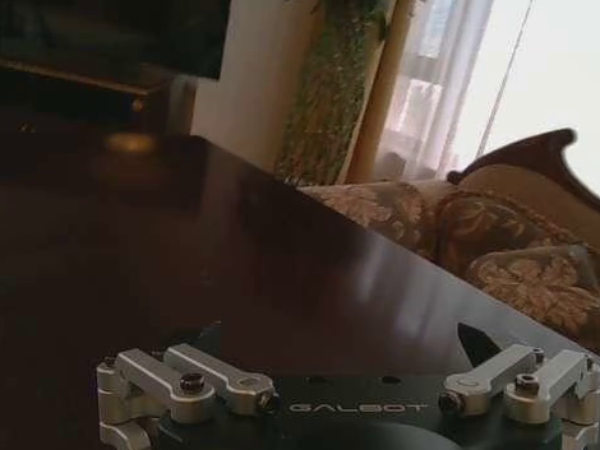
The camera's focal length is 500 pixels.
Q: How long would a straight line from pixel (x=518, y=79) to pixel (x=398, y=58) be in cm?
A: 65 centimetres or so.
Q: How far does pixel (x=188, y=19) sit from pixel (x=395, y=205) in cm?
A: It comes to 140 centimetres.
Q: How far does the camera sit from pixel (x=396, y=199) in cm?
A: Pixel (x=396, y=199) sits about 151 centimetres away.
